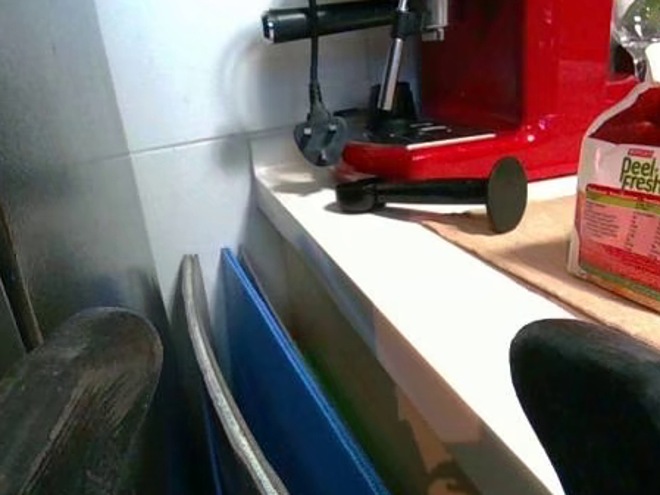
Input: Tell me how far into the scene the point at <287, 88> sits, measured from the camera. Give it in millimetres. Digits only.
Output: 651
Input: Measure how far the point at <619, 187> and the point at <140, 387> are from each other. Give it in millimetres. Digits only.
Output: 243
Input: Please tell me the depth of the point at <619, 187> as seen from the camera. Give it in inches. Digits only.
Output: 10.7
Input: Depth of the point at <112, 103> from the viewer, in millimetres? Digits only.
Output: 538
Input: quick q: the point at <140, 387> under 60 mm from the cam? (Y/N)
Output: N.
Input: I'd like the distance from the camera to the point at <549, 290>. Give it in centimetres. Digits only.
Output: 29.5
